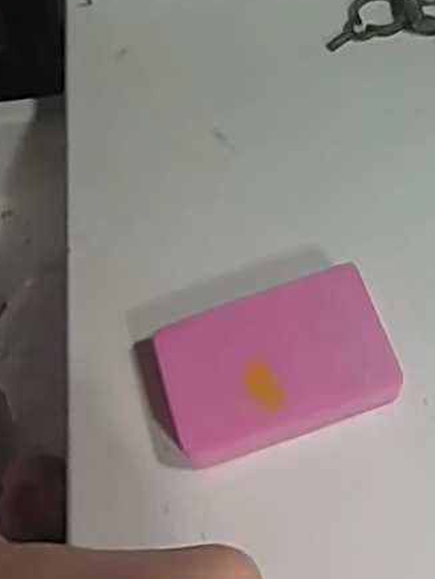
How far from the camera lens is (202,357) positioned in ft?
0.75

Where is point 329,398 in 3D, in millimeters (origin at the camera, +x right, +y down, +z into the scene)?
(33, 31, 214)

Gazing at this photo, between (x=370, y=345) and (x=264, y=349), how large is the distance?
0.03 metres

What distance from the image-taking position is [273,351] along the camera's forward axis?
8.88 inches

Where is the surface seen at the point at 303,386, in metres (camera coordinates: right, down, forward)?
(0.026, 0.028, 0.218)

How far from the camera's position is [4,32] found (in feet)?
1.53

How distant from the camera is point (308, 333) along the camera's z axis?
0.23 meters

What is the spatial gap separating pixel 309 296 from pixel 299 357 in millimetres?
20

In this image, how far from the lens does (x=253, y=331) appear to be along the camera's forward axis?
0.23 metres

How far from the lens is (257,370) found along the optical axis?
0.22 metres

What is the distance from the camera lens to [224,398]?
0.22m

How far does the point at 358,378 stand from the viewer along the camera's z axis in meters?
0.22

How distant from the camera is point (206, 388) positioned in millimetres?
224

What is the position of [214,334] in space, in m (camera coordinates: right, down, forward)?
(0.000, 0.014, 0.232)
